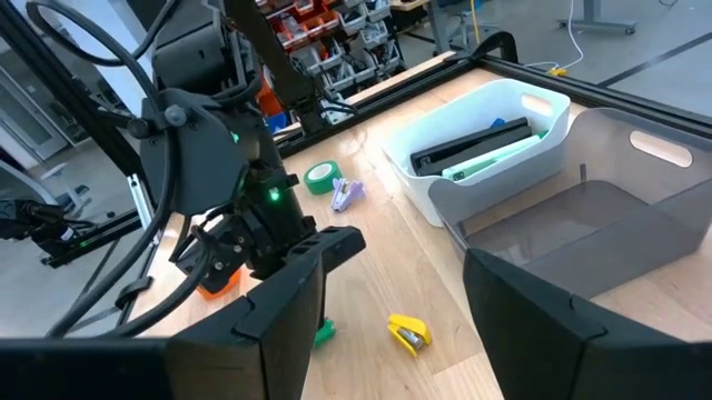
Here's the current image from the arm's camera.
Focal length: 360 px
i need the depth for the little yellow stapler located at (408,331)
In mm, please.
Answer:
312 mm
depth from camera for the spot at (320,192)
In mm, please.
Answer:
584 mm
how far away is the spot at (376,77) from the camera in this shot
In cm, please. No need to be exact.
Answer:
233 cm
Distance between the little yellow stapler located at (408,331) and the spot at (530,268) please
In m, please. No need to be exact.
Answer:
0.12 m
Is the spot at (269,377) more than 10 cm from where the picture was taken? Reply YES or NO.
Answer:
NO
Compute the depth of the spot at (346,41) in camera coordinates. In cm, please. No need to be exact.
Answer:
230 cm
